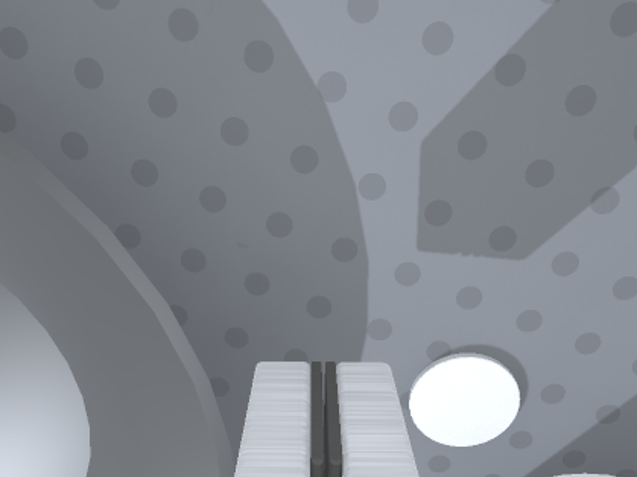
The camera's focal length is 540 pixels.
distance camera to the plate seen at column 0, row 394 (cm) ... 12.4
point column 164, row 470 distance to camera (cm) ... 11.6
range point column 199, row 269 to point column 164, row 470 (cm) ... 4.5
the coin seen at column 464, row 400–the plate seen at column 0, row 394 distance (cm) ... 10.8
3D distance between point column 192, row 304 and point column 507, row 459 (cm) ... 8.5
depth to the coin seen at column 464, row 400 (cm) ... 12.2
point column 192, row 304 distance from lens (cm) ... 11.9
